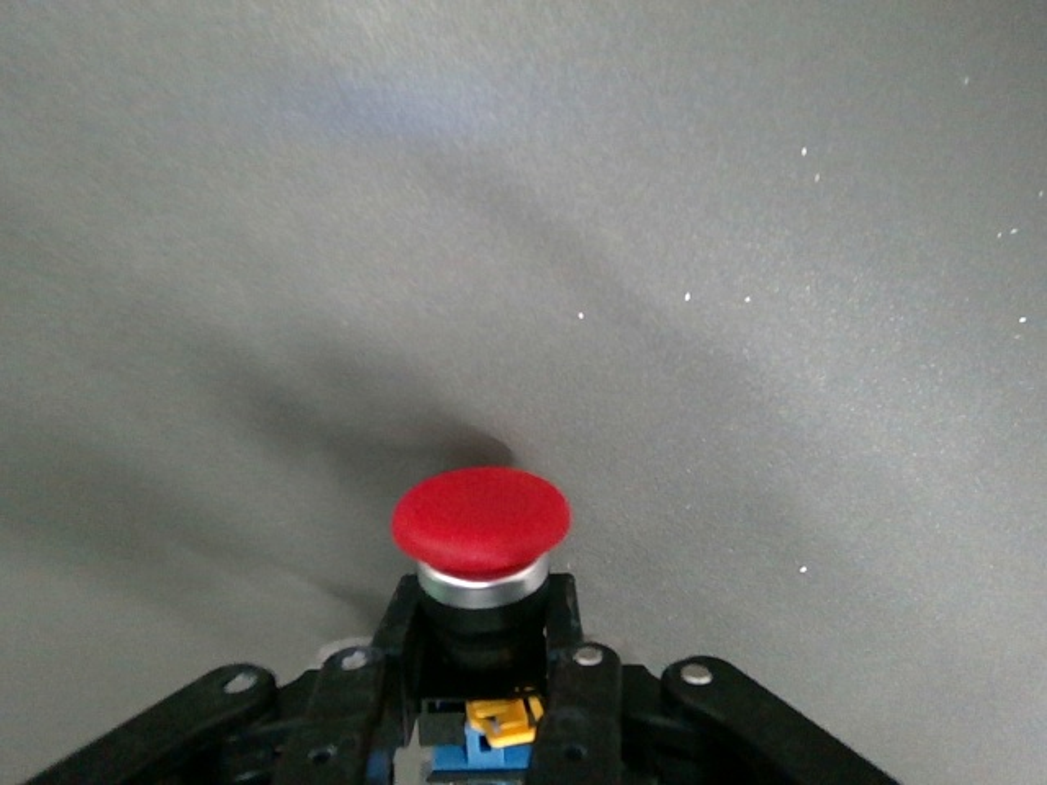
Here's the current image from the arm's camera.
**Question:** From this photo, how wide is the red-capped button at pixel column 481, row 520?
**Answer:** roughly 0.037 m

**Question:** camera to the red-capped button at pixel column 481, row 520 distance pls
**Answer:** Its depth is about 0.131 m.

